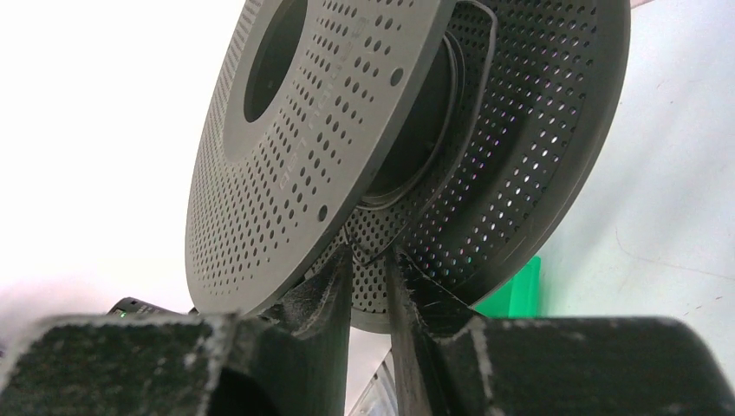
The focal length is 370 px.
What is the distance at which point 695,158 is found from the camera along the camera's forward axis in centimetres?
38.6

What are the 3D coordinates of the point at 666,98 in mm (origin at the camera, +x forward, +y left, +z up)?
(459, -369, 139)

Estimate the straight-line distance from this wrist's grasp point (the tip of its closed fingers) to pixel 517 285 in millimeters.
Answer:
357

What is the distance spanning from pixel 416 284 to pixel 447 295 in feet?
0.03

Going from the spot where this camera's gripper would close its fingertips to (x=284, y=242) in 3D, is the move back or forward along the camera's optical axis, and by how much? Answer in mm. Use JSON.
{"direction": "back", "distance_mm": 41}

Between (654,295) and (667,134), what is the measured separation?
20.2 centimetres

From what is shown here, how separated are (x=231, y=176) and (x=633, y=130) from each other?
1.710 feet

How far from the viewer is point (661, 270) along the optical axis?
0.36 meters

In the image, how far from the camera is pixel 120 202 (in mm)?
568

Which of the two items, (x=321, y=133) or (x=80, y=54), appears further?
(x=80, y=54)

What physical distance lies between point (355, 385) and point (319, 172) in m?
0.72

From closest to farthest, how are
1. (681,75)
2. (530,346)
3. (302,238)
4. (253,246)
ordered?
(530,346), (302,238), (253,246), (681,75)

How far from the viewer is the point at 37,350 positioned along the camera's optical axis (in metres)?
0.03

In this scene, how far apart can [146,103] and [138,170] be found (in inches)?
3.99

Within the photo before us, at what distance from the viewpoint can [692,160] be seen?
0.39 meters

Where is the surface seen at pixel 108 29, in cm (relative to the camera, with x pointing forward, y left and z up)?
(52.5, 37.2, 25.6)

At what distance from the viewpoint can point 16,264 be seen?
1.798 feet

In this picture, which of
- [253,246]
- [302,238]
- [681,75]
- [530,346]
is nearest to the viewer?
[530,346]

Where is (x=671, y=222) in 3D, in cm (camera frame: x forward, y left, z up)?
(37.3, -30.4, -1.3)

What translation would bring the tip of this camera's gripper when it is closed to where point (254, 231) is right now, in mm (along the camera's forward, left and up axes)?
(-24, 39, 10)

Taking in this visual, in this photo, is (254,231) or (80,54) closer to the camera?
(254,231)

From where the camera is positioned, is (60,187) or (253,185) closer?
(253,185)

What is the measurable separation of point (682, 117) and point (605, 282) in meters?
0.21

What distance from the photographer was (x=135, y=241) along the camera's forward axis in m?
0.58

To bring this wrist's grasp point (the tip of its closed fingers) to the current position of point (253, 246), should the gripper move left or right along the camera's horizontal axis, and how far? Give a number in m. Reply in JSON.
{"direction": "left", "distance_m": 0.038}

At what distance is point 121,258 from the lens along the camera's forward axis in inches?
22.91

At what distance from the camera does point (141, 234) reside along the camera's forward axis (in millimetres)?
584
